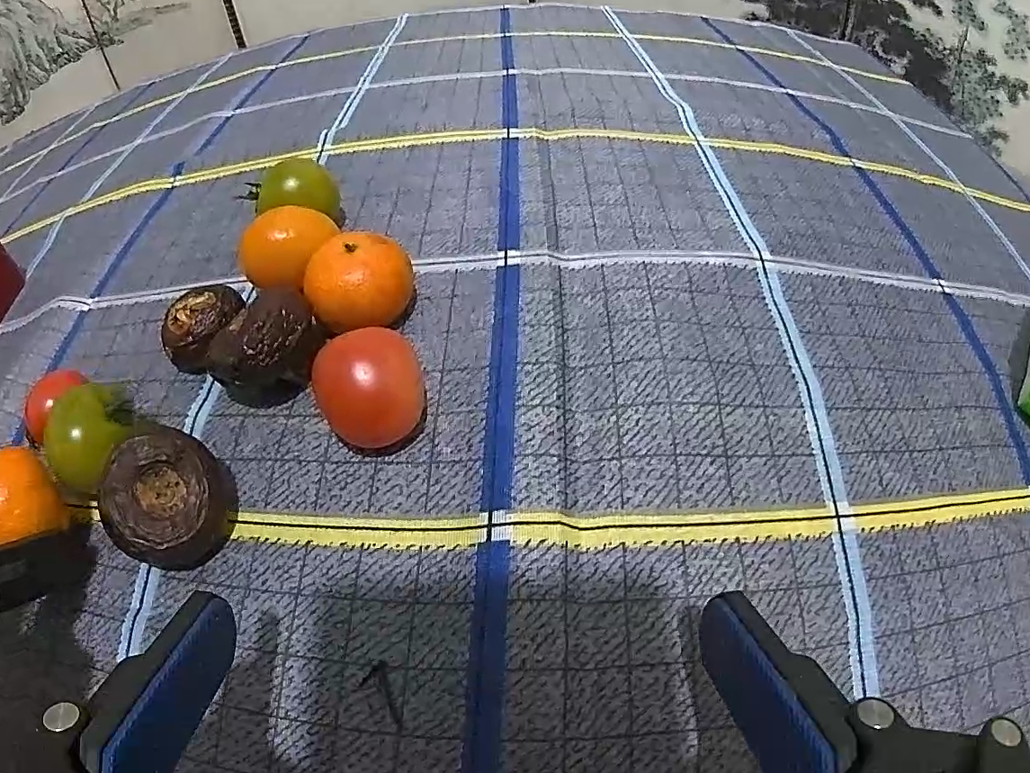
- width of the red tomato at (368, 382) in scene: 3 centimeters
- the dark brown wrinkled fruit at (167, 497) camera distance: 14 centimeters
